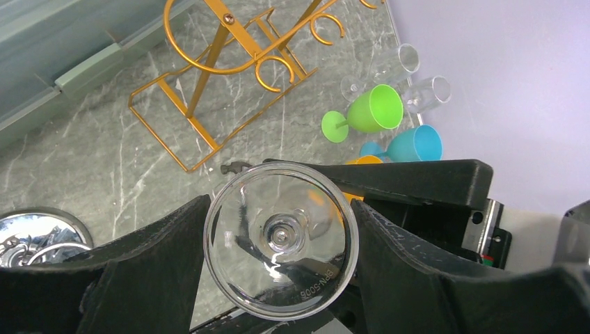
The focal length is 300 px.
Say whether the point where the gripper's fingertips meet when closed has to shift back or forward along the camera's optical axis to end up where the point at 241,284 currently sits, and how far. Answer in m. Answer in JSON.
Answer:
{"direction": "back", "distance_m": 0.020}

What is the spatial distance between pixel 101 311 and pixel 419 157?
0.63 meters

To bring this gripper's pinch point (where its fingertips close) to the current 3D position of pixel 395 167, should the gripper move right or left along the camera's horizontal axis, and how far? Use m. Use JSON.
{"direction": "right", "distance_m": 0.060}

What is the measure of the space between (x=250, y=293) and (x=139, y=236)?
56 mm

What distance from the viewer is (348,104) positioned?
2.371ft

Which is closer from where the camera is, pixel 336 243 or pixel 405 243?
pixel 405 243

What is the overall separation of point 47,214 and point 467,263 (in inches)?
20.99

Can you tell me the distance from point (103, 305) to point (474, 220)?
6.08 inches

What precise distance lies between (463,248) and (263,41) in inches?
23.48

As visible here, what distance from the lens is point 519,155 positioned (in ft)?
2.28

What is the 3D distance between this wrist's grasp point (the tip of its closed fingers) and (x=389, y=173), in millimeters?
61

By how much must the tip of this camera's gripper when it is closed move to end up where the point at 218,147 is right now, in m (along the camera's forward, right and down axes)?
(0.368, -0.125, -0.055)

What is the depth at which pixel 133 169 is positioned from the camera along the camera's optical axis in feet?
1.64

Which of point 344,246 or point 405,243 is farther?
point 344,246

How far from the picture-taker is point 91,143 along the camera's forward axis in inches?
18.70

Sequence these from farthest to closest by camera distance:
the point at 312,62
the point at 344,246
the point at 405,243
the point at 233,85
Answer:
the point at 312,62 > the point at 233,85 > the point at 344,246 > the point at 405,243

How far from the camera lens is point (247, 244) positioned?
0.14 metres

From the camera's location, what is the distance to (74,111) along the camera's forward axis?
0.47 meters

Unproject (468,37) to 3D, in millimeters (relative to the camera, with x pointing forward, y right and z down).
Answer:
(719, 422, -318)

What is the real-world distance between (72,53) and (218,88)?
25.9 centimetres

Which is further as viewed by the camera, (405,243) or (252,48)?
(252,48)

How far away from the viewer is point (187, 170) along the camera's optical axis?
53.5cm

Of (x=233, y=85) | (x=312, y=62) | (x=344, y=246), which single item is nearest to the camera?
(x=344, y=246)

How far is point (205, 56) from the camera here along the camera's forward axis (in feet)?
1.88

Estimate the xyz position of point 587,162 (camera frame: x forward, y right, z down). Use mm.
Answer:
(596, 588, -13)

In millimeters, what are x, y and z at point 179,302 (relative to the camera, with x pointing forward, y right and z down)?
(107, -41, 48)

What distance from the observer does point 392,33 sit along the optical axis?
0.82m
